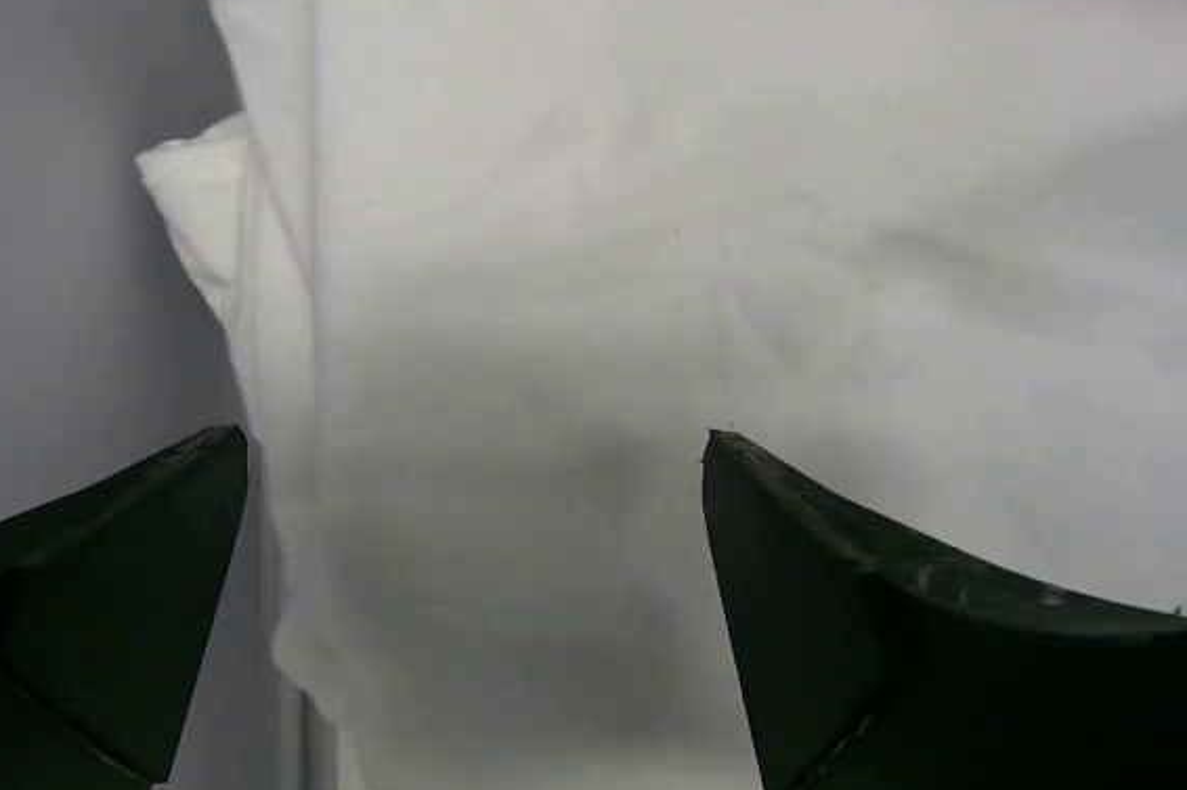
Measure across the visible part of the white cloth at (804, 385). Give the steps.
True size: about 23.9 cm
Edge pixels: (244, 385), (1173, 385)
Apparent size = 1173 - 244 = 929 px
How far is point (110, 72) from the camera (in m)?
0.252
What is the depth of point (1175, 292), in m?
0.204
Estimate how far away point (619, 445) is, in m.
0.219
